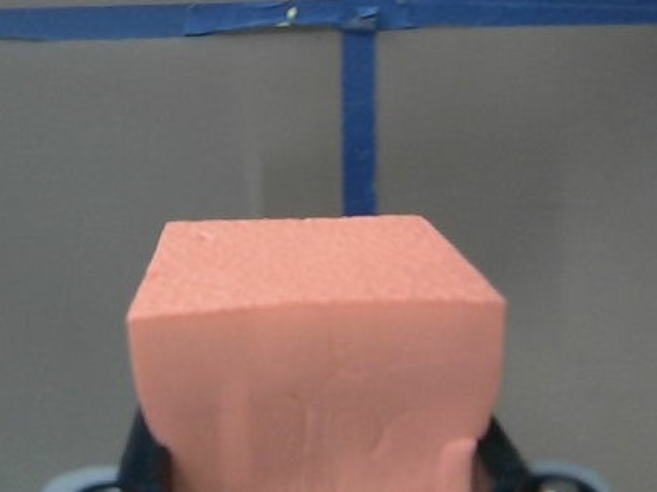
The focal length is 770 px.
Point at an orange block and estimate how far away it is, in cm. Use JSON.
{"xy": [318, 358], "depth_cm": 12.7}
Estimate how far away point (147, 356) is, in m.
0.13
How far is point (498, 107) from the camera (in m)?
0.22
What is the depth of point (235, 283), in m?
0.14
